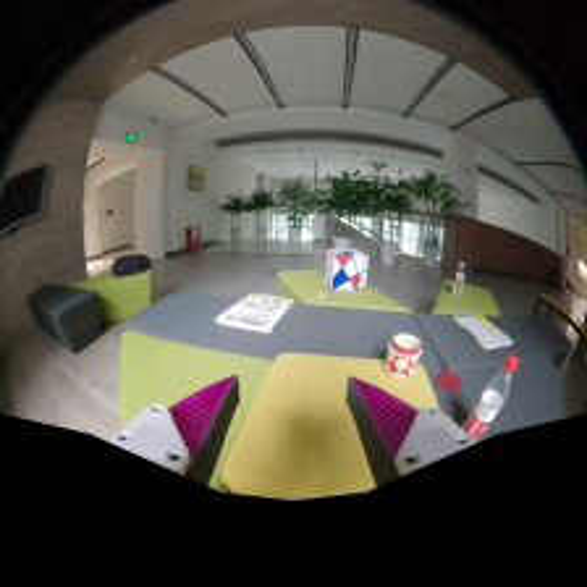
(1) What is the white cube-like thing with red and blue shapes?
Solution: It looks like a bag or box with a colourful geometric pattern.
(2) what is distance of point <397, 116> to the camera
Solution: approx. 3.08 metres
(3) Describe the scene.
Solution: A gripper with two magenta-lined fingers faces a group of grey, green and yellow surfaces in a spacious indoor lounge. Printed papers, a patterned cup and plastic bottles rest on them. Tall potted plants line the background under a white ceiling with dark strips.
(4) what depth is the yellow-green table panel at <289, 407> at
Solution: approx. 0.46 metres
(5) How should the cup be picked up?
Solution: Gently by its sides, keeping it upright.
